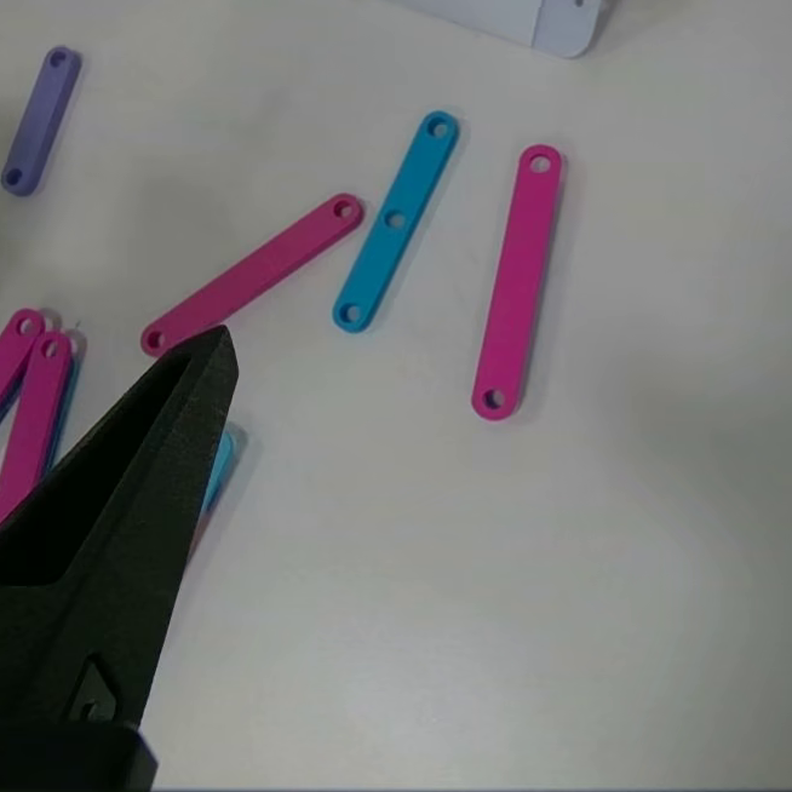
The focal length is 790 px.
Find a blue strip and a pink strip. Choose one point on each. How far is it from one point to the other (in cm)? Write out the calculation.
Blue strip: at (431, 145), depth: about 38.8 cm
Pink strip: at (286, 252), depth: about 38.9 cm
Difference in the image plane: about 8.9 cm
Depth difference = 38.9 - 38.8 = 0.1 cm
Distance = sqrt(difference in the image plane^2 + depth difference^2) = sqrt(8.9^2 + 0.1^2) = 8.9 cm
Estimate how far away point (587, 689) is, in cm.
32.9
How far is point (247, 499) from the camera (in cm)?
37.2
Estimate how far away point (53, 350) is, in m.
0.397
